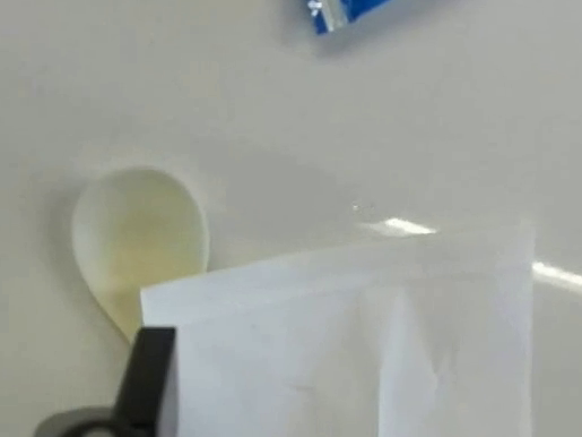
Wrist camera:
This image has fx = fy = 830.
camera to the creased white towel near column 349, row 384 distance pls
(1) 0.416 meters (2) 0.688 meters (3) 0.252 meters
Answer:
(3) 0.252 meters
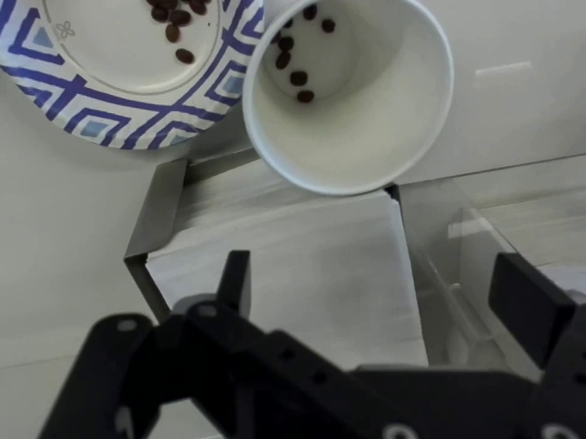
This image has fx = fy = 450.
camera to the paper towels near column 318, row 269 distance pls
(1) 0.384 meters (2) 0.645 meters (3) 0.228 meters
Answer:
(3) 0.228 meters
